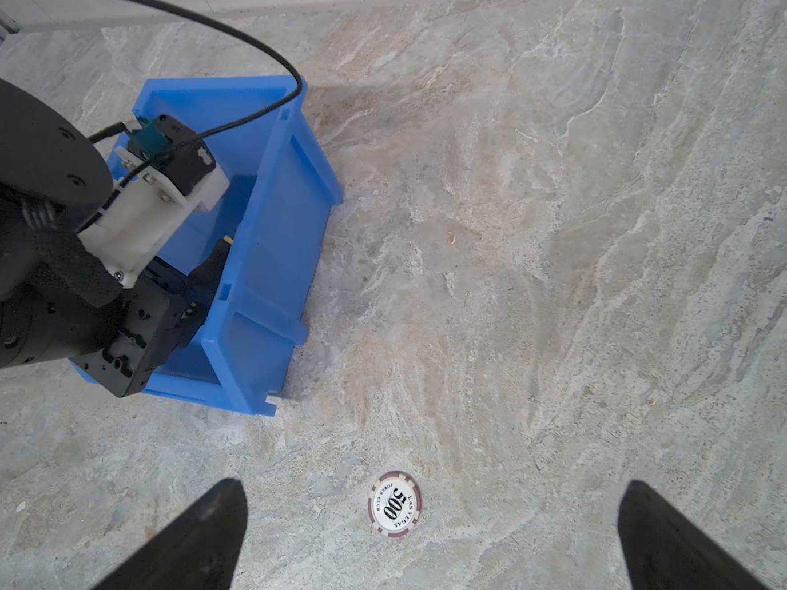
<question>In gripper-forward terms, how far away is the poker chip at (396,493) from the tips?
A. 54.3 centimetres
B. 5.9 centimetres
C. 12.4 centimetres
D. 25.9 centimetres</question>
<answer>C.</answer>
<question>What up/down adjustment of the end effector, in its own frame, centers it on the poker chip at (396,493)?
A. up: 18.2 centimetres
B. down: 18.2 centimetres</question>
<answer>B.</answer>
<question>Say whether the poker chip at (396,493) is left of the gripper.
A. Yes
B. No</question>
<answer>A.</answer>
